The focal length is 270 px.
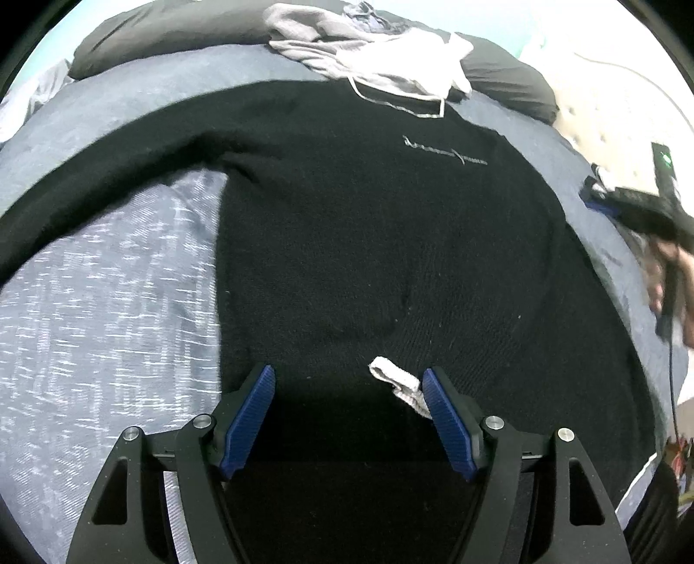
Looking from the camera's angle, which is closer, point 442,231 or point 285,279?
point 285,279

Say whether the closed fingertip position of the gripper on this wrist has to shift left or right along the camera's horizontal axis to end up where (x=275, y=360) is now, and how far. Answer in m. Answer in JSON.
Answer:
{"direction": "left", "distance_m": 0.034}

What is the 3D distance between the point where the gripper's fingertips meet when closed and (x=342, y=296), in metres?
0.036

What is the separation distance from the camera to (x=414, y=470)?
0.107 metres

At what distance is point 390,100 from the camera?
0.315 m

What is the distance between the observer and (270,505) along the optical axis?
8.7 cm

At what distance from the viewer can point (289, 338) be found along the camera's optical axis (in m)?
0.125

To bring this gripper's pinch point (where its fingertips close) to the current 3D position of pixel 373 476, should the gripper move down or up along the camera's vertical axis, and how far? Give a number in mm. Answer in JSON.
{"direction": "down", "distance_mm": 49}

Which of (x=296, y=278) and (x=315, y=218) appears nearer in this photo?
(x=296, y=278)

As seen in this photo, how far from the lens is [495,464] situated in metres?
0.051

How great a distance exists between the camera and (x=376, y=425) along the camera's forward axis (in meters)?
0.115

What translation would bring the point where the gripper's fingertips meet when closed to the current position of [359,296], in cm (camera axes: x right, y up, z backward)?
(0.6, 3.4, -1.4)

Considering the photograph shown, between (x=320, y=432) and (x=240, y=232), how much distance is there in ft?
0.374

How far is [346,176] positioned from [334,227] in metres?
0.052

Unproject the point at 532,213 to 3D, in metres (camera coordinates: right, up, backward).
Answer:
(0.217, 0.096, -0.250)

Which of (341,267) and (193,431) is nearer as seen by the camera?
(193,431)

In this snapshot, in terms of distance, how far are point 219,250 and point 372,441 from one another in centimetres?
12.8

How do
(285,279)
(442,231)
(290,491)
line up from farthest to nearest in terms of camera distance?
(442,231) → (285,279) → (290,491)

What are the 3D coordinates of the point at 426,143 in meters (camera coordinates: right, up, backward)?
(0.087, 0.170, -0.256)

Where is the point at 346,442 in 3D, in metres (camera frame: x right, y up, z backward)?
(-0.001, -0.067, -0.109)

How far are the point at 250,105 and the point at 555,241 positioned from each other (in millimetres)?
372

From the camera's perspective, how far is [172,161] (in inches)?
5.46

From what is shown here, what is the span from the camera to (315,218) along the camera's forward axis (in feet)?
0.521

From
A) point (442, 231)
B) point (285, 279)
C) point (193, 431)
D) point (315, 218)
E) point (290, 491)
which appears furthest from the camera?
point (442, 231)

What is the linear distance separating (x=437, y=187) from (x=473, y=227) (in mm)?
49

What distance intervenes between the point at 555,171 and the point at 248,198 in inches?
27.21

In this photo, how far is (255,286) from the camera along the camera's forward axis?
5.16 inches
